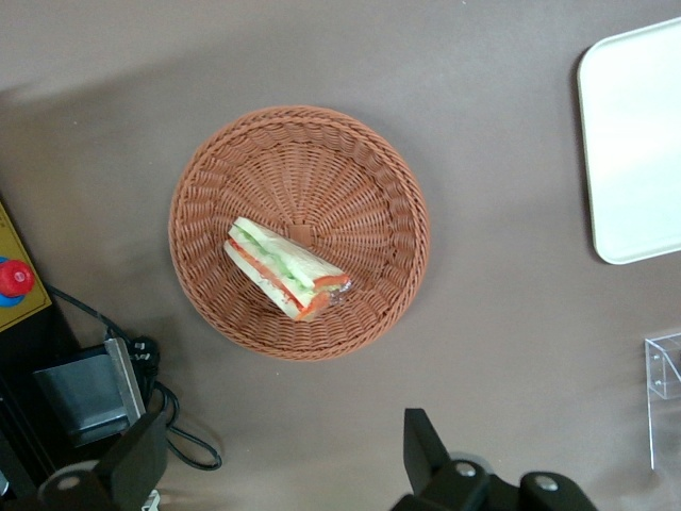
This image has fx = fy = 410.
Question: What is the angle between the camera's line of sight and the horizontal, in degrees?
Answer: Approximately 75°.

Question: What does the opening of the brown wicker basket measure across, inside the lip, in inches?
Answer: Approximately 10.8in.

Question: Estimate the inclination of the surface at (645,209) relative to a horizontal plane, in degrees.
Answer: Approximately 1°.

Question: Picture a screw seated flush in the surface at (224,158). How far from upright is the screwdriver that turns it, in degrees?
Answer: Approximately 59°.

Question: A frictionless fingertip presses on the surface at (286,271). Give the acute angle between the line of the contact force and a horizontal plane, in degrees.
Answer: Approximately 46°.

